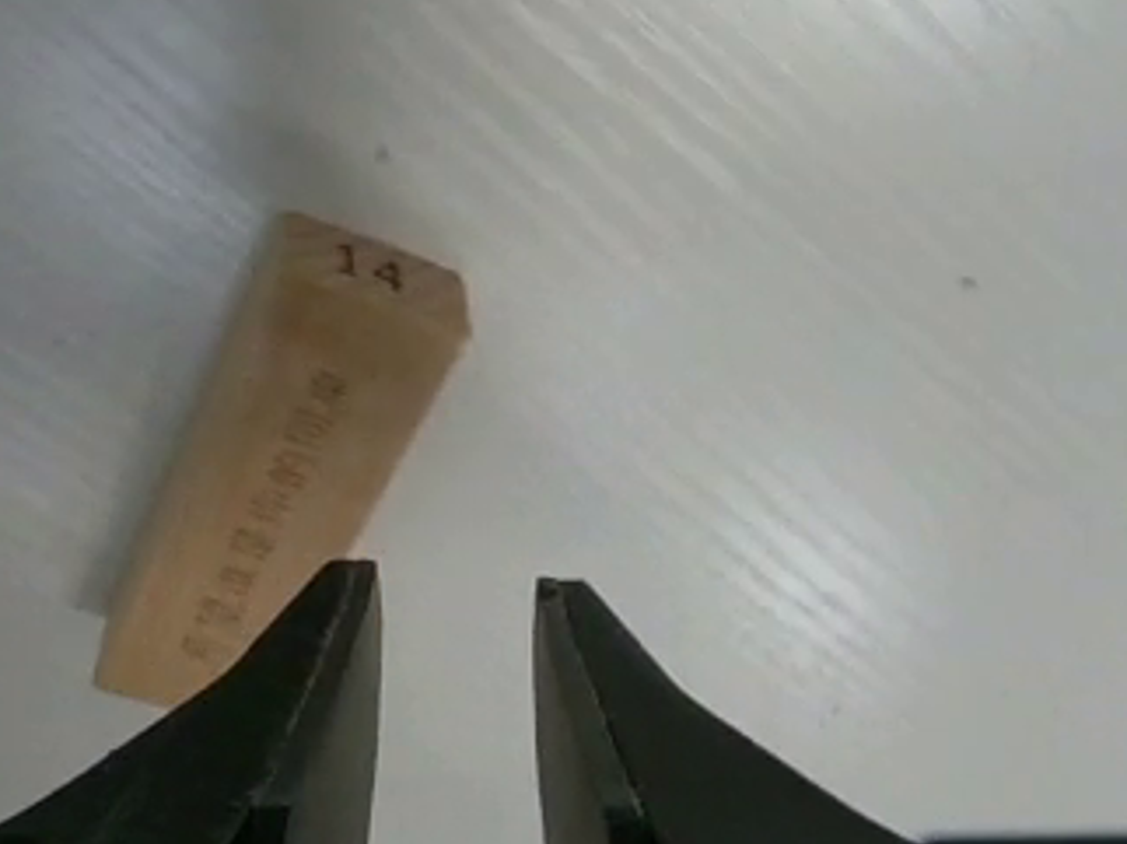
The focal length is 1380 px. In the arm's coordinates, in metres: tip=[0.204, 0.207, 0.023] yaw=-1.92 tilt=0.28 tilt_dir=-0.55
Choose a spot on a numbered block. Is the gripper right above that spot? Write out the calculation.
Numbered block: pixel (278, 460)
Going straight down, the gripper lands at: (431, 445)
Gap right in the picture ~ -0.020 m
Gap up in the picture ~ -0.001 m
Picture right, in the arm's axes = (cos(yaw), sin(yaw)) = (cos(-1.92), sin(-1.92)) = (-0.342, -0.940)
Picture up, in the arm's axes = (-sin(yaw), cos(yaw)) = (0.940, -0.342)
Move = gap right * picture right + gap up * picture up = -0.020 * (-0.342, -0.940) + (-0.001) * (0.940, -0.342) = (0.006, 0.019) m
Goal = tip + move = (0.204, 0.207) + (0.006, 0.019) = (0.210, 0.226) m
Distance to move = sqrt(0.006**2 + 0.019**2) = 0.01992 m
Lined up (within 0.02 m)? 0.01992 < 0.02, so yes
